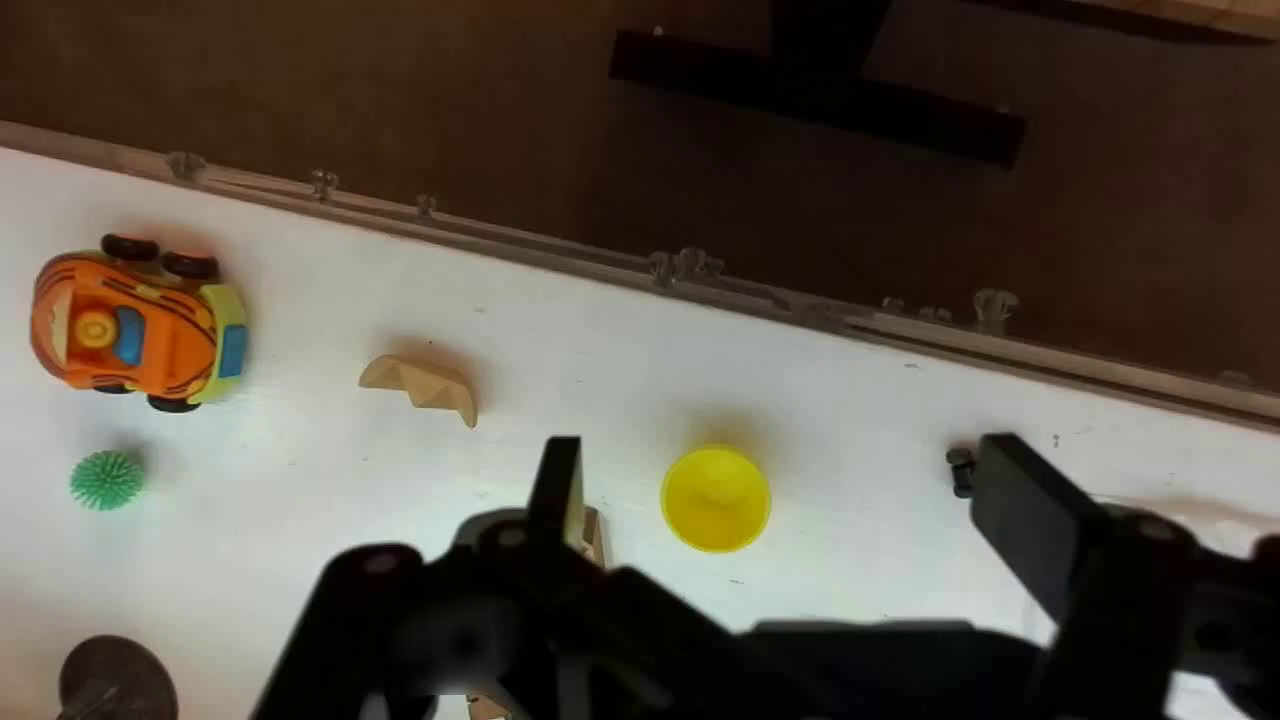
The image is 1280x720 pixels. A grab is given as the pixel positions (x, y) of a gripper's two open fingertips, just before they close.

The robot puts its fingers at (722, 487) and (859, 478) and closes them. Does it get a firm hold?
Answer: No

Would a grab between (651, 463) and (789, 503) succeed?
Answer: Yes

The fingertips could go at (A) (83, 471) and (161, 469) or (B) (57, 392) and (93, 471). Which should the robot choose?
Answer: A

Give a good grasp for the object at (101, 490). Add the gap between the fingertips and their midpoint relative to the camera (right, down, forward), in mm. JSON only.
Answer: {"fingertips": [[105, 434], [141, 513]], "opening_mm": 58, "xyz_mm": [-350, 73, 492]}

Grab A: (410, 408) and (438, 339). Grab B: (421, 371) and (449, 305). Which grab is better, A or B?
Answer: A

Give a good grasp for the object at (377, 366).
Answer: [[423, 412], [447, 346]]

